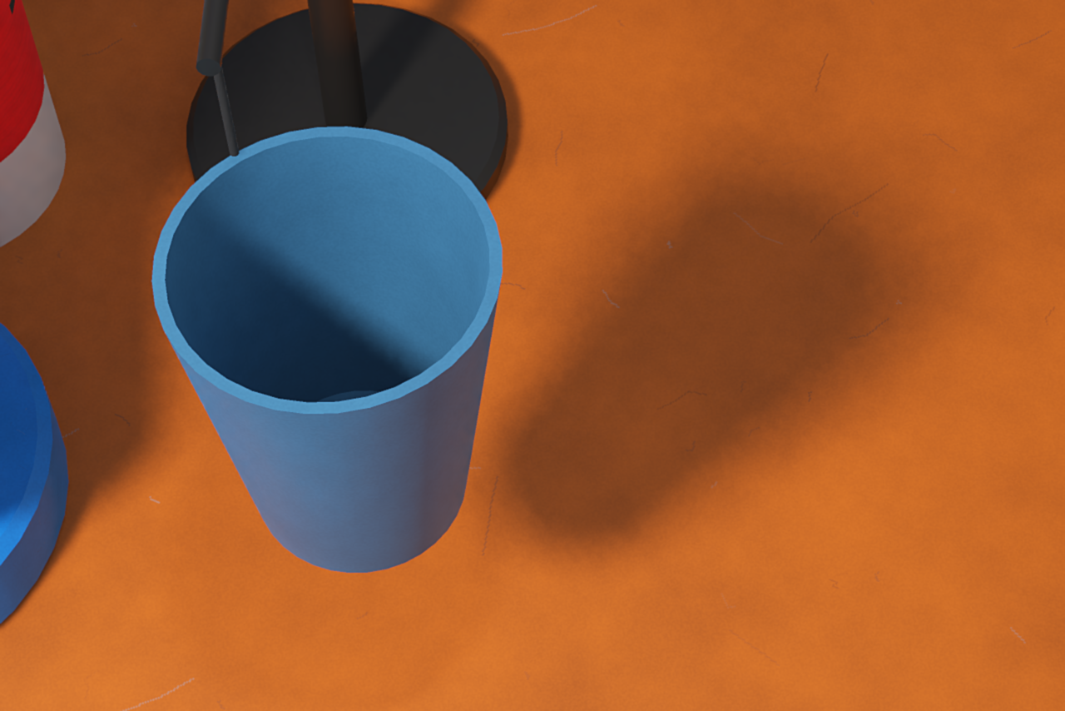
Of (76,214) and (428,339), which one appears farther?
(76,214)

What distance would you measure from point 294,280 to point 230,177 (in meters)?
0.046

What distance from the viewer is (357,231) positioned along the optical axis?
0.573 meters

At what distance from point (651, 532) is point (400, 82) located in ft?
0.659

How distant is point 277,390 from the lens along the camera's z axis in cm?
60.5

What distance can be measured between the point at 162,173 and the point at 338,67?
0.086m

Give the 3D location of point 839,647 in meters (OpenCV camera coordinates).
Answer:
(0.097, 0.092, 0.716)

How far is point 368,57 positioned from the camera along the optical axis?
834 millimetres

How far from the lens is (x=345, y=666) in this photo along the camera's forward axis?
28.16 inches

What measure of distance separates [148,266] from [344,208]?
252 millimetres

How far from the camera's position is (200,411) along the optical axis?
2.519ft

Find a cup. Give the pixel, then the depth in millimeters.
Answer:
(336, 319), 598 millimeters

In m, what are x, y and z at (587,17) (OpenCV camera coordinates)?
(0.021, -0.129, 0.861)

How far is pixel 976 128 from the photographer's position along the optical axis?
0.829 m

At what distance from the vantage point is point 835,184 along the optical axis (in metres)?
0.816

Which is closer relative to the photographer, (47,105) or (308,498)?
(308,498)

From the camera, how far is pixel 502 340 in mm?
781

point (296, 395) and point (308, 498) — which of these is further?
point (296, 395)
